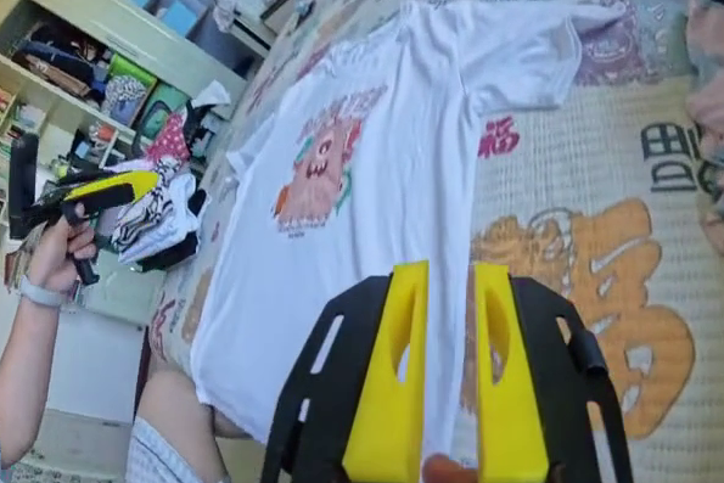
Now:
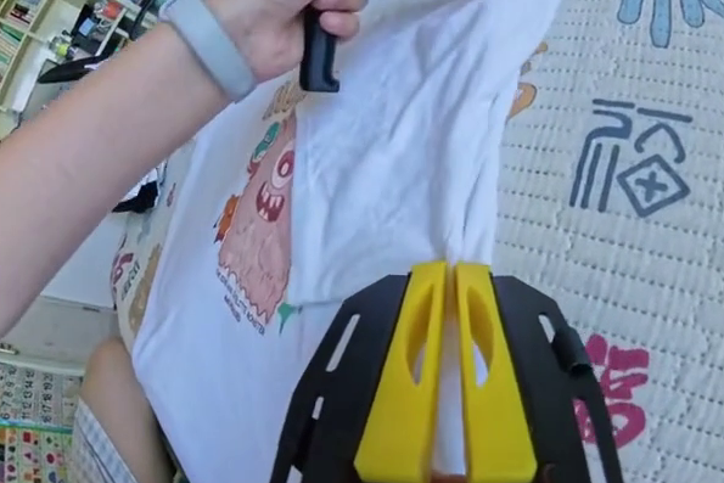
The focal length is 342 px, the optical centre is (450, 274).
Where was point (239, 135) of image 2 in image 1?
[280, 159]
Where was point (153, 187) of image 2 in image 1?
[191, 240]
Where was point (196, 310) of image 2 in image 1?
[261, 264]
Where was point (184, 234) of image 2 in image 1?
[240, 235]
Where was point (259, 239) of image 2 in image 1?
[313, 188]
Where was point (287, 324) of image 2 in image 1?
[341, 208]
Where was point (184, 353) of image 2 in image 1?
[250, 301]
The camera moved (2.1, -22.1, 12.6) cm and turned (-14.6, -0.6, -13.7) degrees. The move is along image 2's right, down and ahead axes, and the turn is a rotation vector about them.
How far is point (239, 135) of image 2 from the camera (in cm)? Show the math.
In image 1: (280, 159)
Lens distortion: too large to triangulate
Estimated depth ≈ 31.5 cm
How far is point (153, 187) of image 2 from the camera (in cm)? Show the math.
In image 1: (191, 240)
Lens distortion: too large to triangulate
Estimated depth ≈ 46.6 cm
